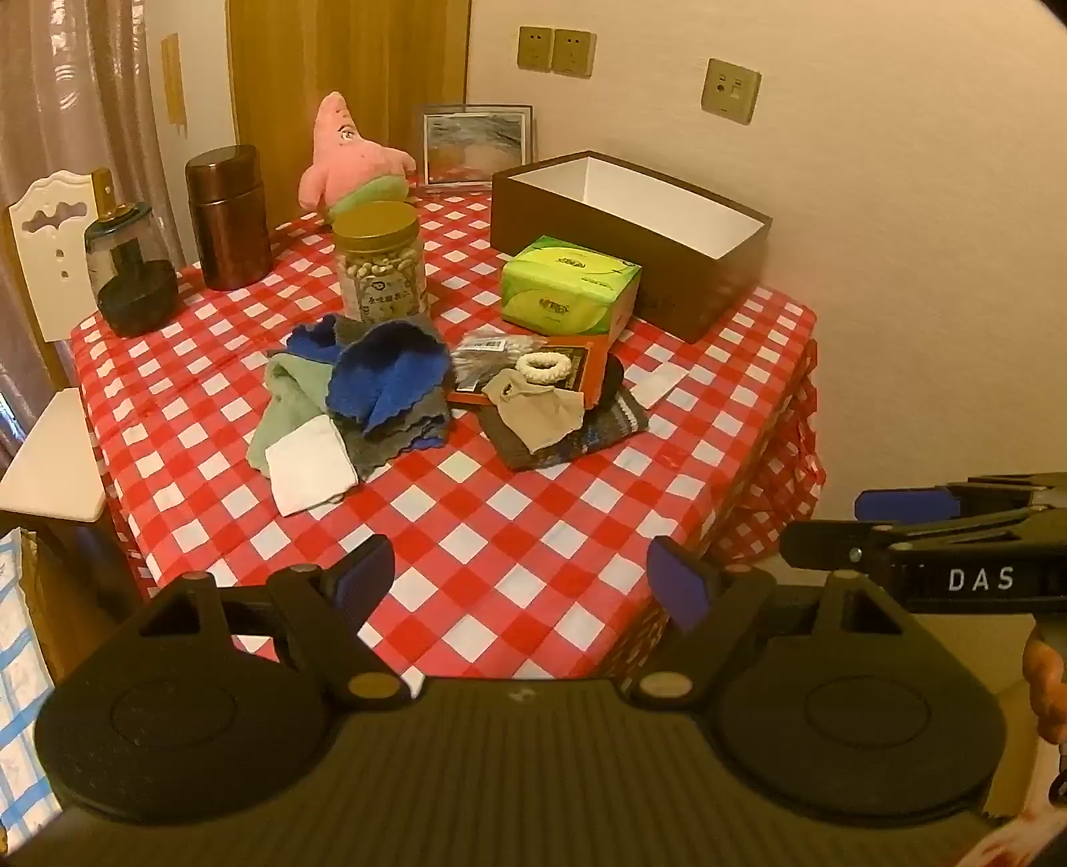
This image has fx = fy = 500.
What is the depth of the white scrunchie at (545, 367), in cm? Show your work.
Physical size ≈ 5.3 cm
Opposite edges: (515, 368), (573, 368)
Apparent size = 573 - 515 = 58 px
Distance = focal length × physical size / apparent size = 500 × 5.3 / 58 = 45.7 cm
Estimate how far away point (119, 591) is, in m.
0.938
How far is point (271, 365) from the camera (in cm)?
42.6
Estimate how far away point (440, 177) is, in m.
0.832
